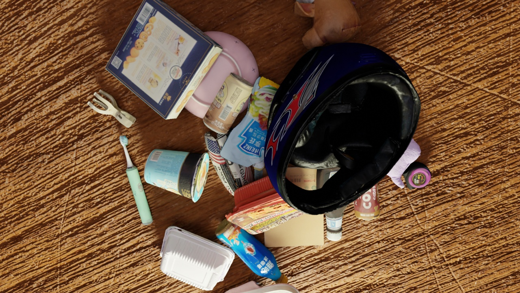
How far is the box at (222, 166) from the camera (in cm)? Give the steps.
Edge pixels: (206, 132), (244, 185)
Actual span ≈ 14.8 cm
Span in the image = √((244 − 206)² + (185 − 132)²) = 65 px
Focal length ≈ 370 px
Distance = focal length × actual span ÷ span in the image = 370 × 14.8 ÷ 65 = 84.2 cm
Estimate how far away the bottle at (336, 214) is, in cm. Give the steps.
Edge pixels: (325, 169), (340, 239)
Actual span ≈ 16.8 cm
Span in the image = √((340 − 325)² + (239 − 169)²) = 72 px
Distance = focal length × actual span ÷ span in the image = 370 × 16.8 ÷ 72 = 86.3 cm
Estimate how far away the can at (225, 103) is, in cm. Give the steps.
Edge pixels: (243, 78), (213, 131)
Actual span ≈ 12.3 cm
Span in the image = √((243 − 213)² + (131 − 78)²) = 61 px
Distance = focal length × actual span ÷ span in the image = 370 × 12.3 ÷ 61 = 74.6 cm
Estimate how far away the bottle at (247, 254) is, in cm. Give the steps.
Edge pixels: (222, 220), (286, 283)
Actual span ≈ 21.7 cm
Span in the image = √((286 − 222)² + (283 − 220)²) = 90 px
Distance = focal length × actual span ÷ span in the image = 370 × 21.7 ÷ 90 = 89.2 cm
